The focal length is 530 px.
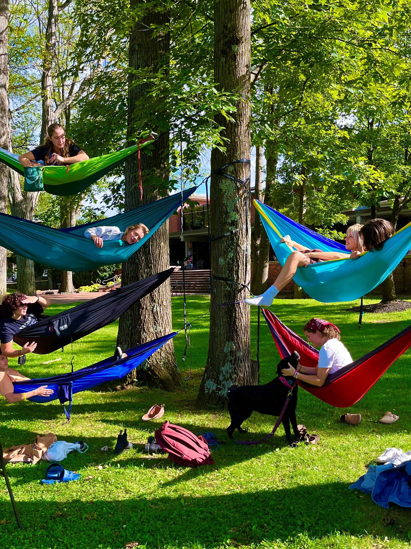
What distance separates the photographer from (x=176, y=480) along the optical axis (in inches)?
137

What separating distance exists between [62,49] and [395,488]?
1312 cm

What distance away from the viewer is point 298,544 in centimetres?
261

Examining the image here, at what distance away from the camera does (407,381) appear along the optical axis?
19.7ft

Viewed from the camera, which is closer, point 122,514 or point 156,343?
point 122,514

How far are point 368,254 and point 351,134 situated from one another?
261 inches

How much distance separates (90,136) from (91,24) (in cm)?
152

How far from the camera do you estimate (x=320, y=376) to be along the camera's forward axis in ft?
12.2

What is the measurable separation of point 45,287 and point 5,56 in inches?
704

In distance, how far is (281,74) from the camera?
6931 millimetres

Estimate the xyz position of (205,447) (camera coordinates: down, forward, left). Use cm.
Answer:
(123, 376, 0)

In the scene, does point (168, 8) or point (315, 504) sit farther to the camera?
point (168, 8)

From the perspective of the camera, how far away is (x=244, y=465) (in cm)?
365

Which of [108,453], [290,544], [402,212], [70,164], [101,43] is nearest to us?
[290,544]

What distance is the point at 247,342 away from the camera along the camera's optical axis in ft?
16.0

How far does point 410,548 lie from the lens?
8.21 ft

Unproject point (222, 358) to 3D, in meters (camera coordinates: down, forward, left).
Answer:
(0.76, 4.82, -0.16)

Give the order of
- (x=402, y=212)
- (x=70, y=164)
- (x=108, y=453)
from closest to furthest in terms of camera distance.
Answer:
(x=108, y=453)
(x=70, y=164)
(x=402, y=212)

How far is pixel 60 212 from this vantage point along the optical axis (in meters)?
22.6

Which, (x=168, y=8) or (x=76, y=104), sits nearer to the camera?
(x=168, y=8)

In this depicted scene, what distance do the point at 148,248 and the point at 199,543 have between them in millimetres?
3447

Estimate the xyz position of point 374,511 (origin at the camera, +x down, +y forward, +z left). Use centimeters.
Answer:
(131, 289, -94)

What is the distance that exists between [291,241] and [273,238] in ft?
0.57
